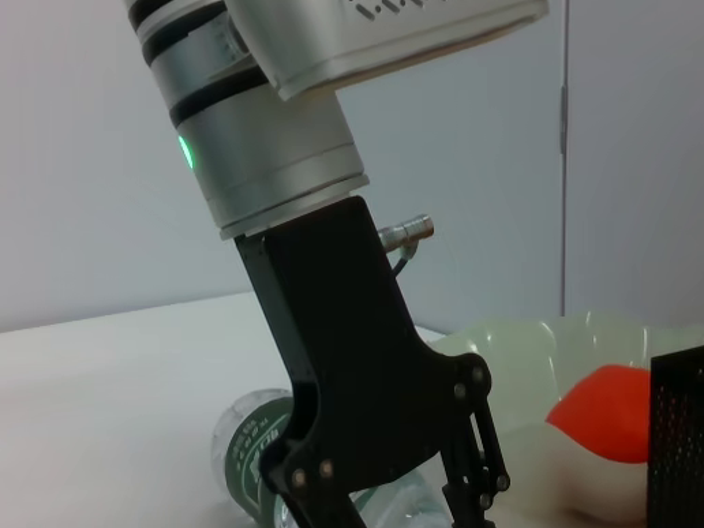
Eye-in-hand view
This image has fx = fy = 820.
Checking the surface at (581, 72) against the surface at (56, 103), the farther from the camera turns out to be the surface at (56, 103).
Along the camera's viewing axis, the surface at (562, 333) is 54 centimetres out.
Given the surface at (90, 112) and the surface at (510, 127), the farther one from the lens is the surface at (90, 112).
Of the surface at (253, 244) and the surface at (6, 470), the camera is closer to the surface at (253, 244).
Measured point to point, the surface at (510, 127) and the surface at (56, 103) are 44 centimetres apart.
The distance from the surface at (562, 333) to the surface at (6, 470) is 35 centimetres.
